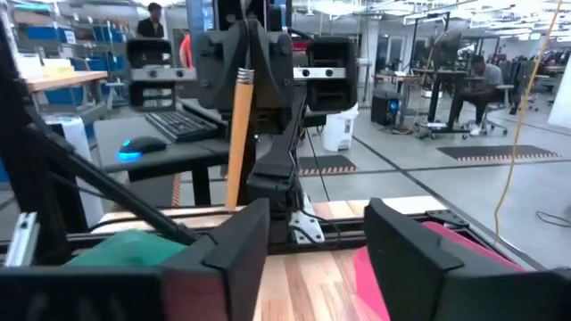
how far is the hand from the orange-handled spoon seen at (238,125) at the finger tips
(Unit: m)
0.094 meters.
